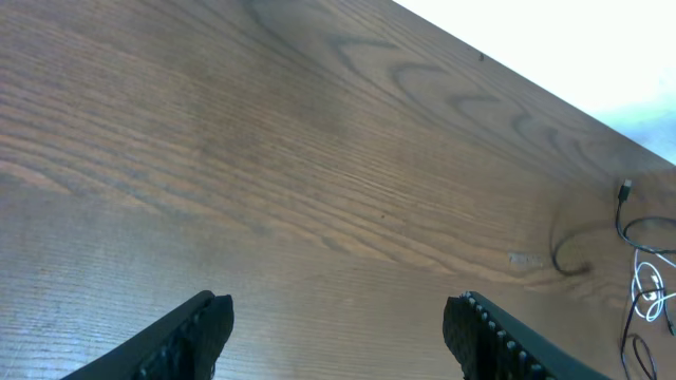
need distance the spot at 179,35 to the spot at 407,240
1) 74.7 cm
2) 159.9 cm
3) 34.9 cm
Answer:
3) 34.9 cm
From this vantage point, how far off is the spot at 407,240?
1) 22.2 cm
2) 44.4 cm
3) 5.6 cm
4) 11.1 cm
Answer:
2) 44.4 cm
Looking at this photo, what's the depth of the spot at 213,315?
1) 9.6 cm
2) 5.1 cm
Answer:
1) 9.6 cm
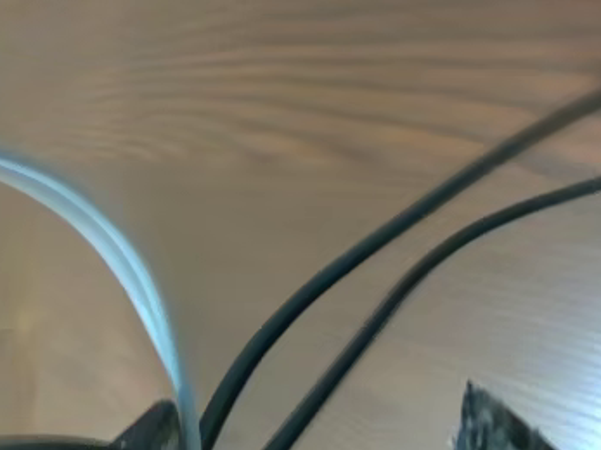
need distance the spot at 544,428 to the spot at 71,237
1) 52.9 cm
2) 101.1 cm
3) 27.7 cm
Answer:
1) 52.9 cm
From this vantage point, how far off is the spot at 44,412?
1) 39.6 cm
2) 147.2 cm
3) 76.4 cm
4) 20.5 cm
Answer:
3) 76.4 cm
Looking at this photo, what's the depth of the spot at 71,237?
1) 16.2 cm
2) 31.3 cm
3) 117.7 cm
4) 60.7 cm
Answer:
4) 60.7 cm
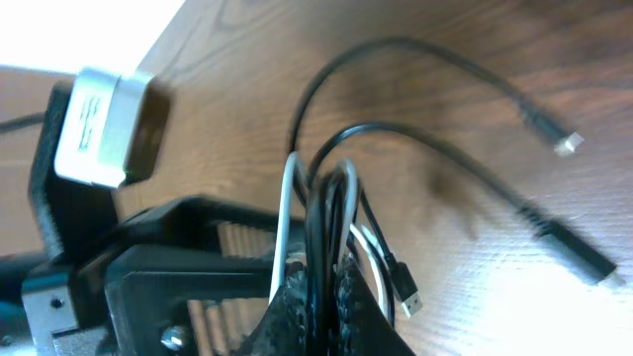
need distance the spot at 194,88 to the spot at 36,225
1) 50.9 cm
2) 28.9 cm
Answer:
1) 50.9 cm
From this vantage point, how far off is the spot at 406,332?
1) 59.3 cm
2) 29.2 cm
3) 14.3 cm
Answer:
2) 29.2 cm
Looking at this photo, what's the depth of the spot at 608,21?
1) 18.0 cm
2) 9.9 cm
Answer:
1) 18.0 cm
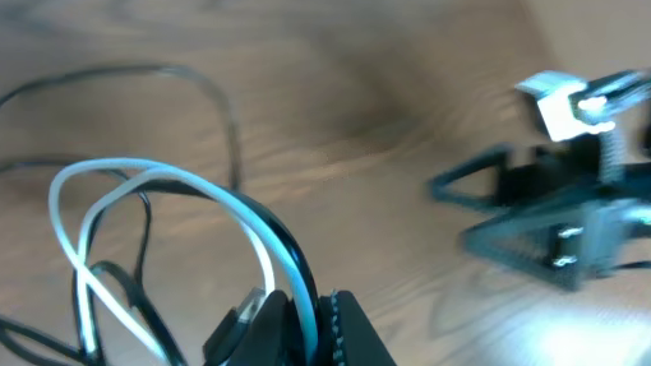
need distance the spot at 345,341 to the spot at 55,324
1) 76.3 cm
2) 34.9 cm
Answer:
2) 34.9 cm
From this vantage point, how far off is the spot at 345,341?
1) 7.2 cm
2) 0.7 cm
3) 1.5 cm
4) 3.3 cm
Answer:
1) 7.2 cm
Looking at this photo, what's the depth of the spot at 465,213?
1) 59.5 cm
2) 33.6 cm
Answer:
1) 59.5 cm
